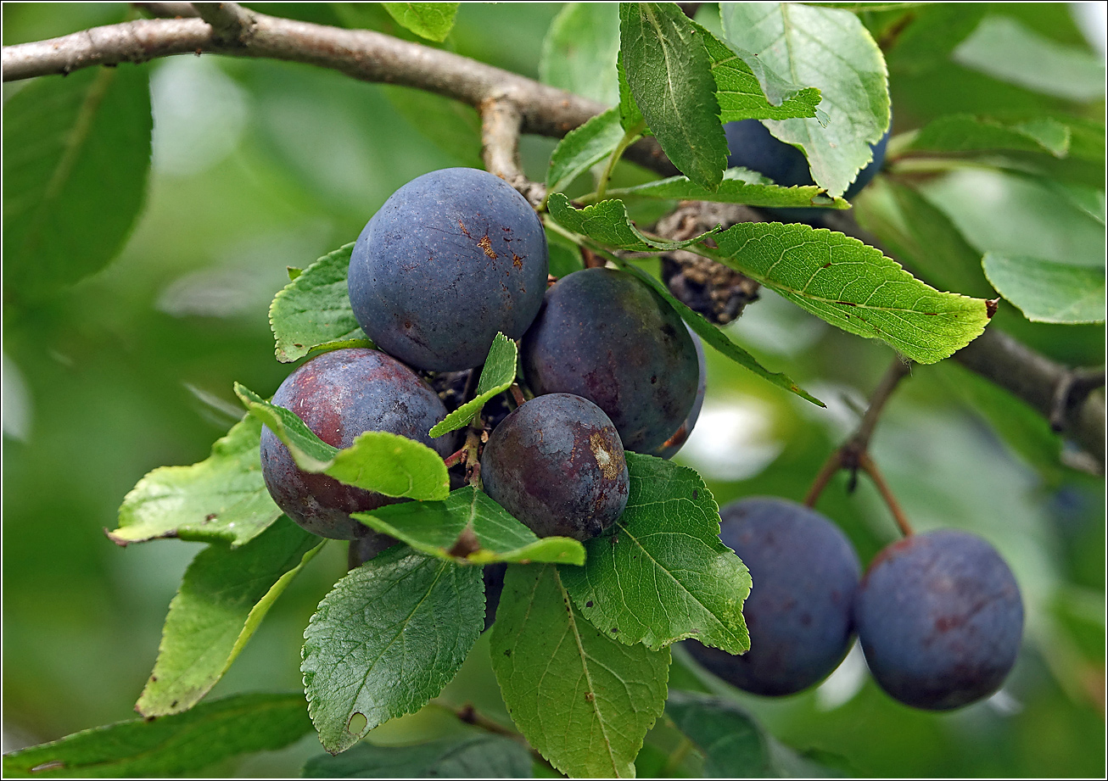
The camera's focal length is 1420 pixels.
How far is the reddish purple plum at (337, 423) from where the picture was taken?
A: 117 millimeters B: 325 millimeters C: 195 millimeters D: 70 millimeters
C
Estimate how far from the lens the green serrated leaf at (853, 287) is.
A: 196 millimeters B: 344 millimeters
A
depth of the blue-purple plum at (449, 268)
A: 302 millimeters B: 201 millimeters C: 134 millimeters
B
